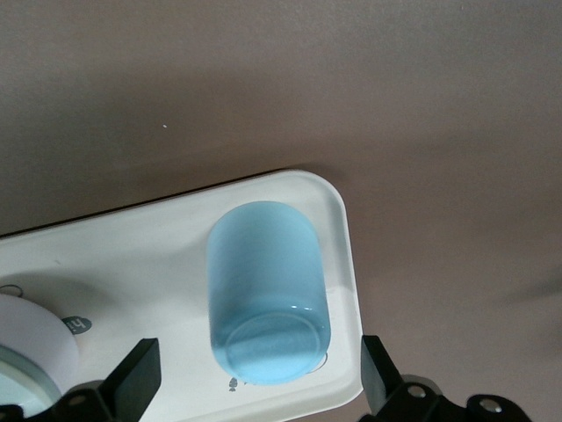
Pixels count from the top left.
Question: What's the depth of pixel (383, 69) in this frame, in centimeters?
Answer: 19.3 centimeters

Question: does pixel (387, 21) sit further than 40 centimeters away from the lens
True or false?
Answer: False

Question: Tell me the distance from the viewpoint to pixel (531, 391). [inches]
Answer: 13.4 inches

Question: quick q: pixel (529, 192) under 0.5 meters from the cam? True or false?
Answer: True

